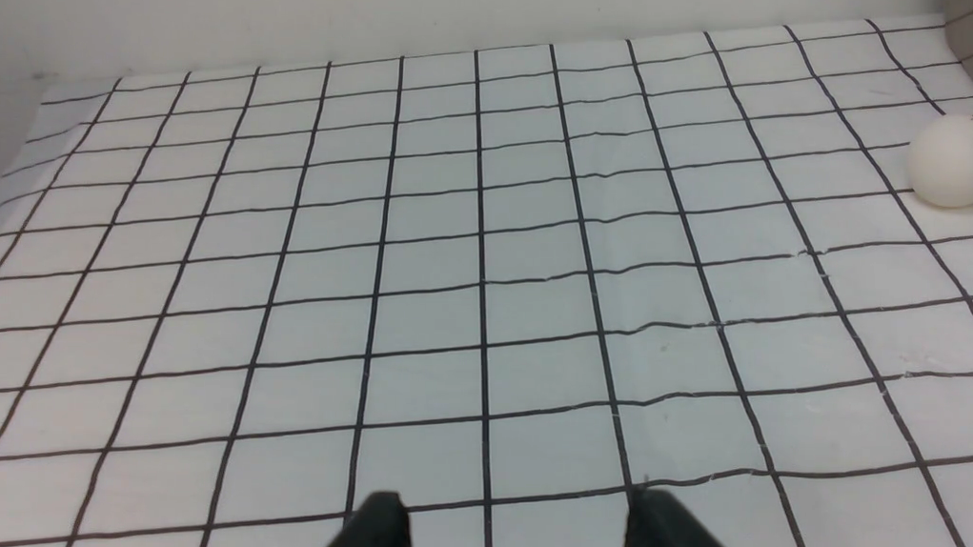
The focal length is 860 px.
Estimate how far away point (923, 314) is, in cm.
33.9
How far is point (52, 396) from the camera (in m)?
0.355
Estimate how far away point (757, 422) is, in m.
0.307
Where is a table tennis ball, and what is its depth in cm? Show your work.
Location: (958, 149)
Edges: (958, 114), (958, 207)
Size in the image = 207 - 114 = 93 px
Real size ≈ 3.9 cm
Distance from the camera = focal length · real size / size in the image = 860 · 3.9 / 93 = 36.1 cm
